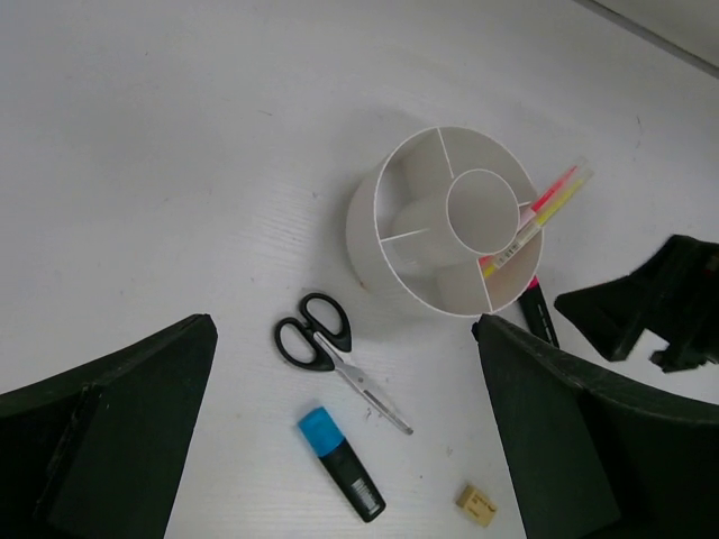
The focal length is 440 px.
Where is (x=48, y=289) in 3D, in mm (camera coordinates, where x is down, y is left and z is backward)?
(10, 227, -314)

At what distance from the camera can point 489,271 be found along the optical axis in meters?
0.371

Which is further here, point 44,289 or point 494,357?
point 44,289

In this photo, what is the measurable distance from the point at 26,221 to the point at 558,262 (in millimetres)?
485

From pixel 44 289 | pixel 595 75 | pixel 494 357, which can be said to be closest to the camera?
pixel 494 357

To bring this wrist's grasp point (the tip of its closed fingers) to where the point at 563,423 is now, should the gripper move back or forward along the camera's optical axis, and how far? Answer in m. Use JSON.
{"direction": "back", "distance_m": 0.061}

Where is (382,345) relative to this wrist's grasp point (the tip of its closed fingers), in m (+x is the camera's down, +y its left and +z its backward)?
(0.046, -0.024, -0.247)

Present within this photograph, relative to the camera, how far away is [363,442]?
38.1 centimetres

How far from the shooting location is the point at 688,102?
58.1 centimetres

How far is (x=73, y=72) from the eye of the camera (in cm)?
33.4

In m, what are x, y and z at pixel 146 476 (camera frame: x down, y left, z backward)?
(0.048, 0.052, -0.104)

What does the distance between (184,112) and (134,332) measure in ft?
0.596

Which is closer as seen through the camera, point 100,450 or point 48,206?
point 100,450

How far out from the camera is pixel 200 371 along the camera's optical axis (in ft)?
0.451

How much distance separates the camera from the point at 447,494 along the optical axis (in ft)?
1.322

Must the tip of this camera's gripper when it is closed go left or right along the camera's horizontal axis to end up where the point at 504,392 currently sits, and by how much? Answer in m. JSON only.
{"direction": "right", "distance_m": 0.046}

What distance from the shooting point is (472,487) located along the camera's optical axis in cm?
40.5

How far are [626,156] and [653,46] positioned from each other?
0.171 m

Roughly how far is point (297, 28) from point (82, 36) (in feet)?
0.574

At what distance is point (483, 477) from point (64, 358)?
37.1 centimetres

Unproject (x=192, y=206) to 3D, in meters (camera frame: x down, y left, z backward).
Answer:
(-0.056, 0.137, -0.354)

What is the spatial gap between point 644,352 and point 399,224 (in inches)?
13.85

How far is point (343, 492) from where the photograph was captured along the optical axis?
36.6cm

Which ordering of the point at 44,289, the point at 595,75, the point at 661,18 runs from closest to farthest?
the point at 44,289 < the point at 595,75 < the point at 661,18

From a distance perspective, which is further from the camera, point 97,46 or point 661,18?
point 661,18

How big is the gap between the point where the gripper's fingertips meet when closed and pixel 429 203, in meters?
0.191

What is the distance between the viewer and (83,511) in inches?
3.20
